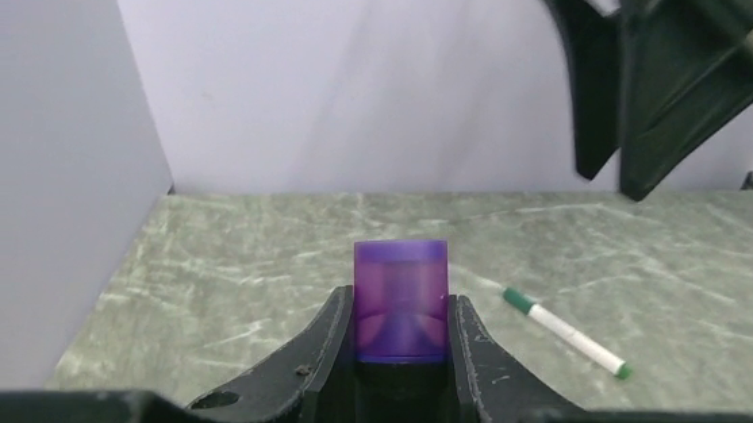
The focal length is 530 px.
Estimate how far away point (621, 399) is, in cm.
39.0
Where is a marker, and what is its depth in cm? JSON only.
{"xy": [515, 299], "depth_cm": 46.1}
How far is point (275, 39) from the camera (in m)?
0.53
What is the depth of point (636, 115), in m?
0.23
